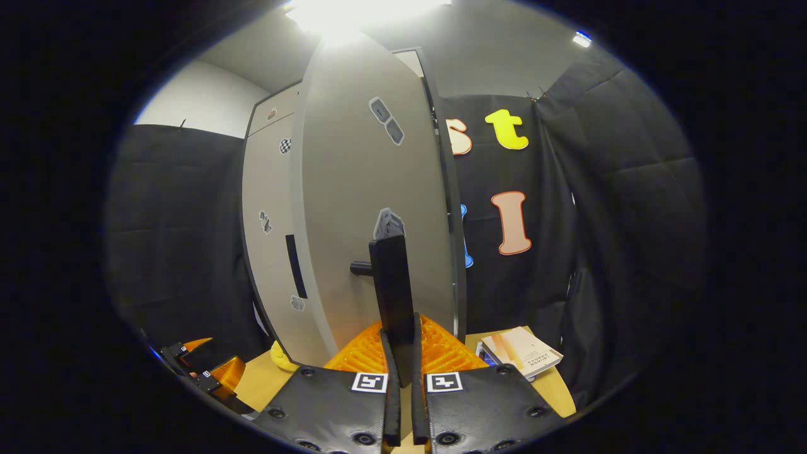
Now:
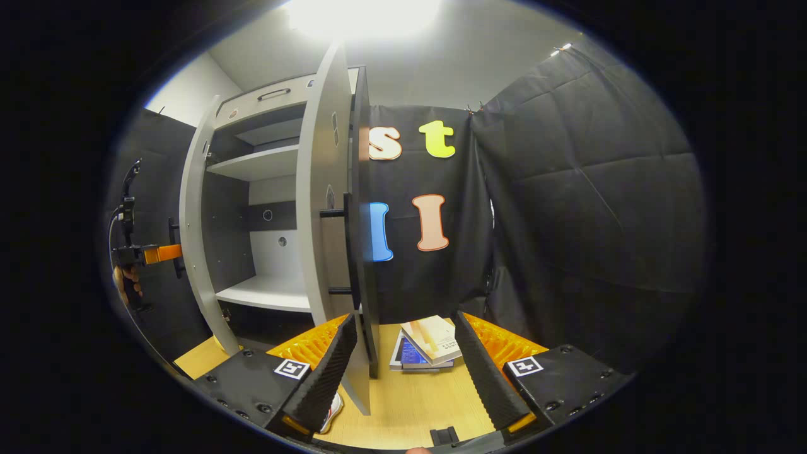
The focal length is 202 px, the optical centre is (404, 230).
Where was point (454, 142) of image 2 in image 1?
[525, 132]
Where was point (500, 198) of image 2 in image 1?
[584, 194]
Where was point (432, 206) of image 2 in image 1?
[513, 204]
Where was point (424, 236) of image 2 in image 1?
[506, 239]
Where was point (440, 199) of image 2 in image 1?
[520, 196]
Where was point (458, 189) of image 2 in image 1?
[537, 185]
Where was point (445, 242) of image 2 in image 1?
[528, 244]
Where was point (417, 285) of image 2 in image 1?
[498, 292]
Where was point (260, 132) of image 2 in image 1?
hidden
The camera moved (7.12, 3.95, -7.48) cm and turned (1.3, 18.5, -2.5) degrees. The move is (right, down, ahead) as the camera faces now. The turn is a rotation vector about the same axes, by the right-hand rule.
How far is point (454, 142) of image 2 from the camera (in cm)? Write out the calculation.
In image 1: (525, 132)
Lens distortion: too large to triangulate
Estimated depth ≈ 98.6 cm
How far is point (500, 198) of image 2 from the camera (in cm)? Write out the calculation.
In image 1: (584, 194)
Lens distortion: too large to triangulate
Estimated depth ≈ 85.4 cm
